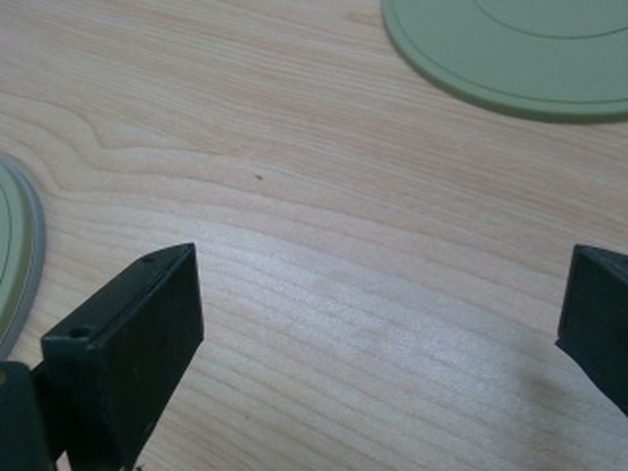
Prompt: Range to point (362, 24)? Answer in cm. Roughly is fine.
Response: 20 cm from the camera.

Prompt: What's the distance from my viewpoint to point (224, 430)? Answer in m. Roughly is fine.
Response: Close to 0.13 m.

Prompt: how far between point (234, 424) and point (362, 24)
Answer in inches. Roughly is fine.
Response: About 7 in, straight-line.

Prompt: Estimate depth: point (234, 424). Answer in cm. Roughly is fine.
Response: 13 cm or so.

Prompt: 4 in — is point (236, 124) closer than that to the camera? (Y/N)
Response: N.

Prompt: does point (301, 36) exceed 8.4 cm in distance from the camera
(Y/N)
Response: Y.

